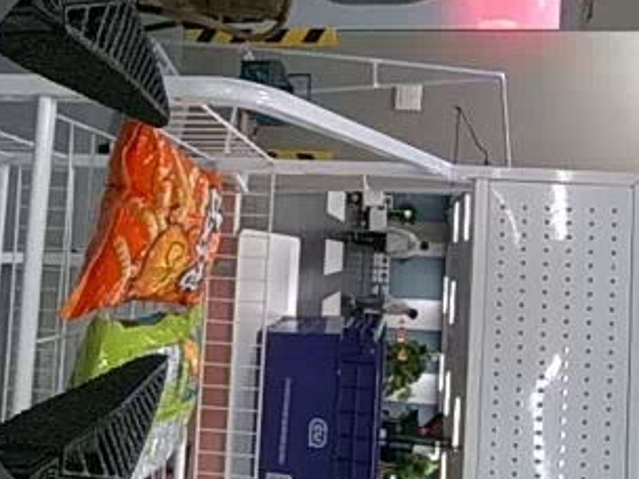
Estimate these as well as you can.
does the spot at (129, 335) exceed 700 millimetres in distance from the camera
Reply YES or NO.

NO.

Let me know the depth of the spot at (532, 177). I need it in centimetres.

It's roughly 51.6 centimetres from the lens.

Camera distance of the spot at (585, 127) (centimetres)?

202.4 centimetres or so.

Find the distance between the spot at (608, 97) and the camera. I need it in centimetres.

Close to 201.0 centimetres.

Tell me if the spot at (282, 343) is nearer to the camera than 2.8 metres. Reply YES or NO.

YES.

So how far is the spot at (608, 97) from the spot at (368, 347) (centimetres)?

Around 176.3 centimetres.

